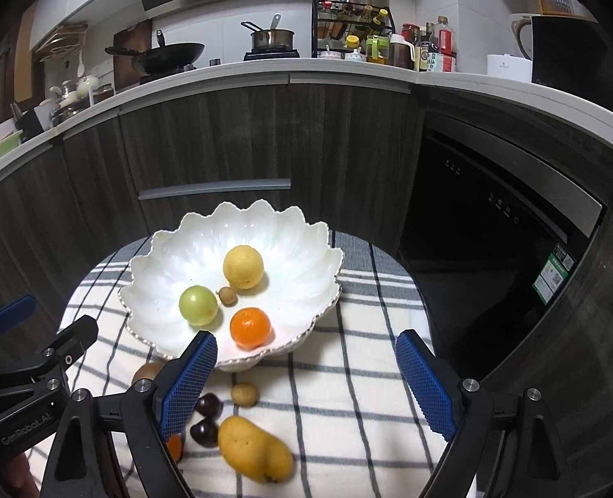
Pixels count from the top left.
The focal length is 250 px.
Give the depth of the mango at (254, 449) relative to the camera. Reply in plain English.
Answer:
The mango at (254, 449) sits about 15.3 centimetres away.
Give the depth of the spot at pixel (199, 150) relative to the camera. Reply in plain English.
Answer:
The spot at pixel (199, 150) sits about 72.0 centimetres away.
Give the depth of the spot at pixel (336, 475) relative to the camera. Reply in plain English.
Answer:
The spot at pixel (336, 475) sits about 15.6 centimetres away.
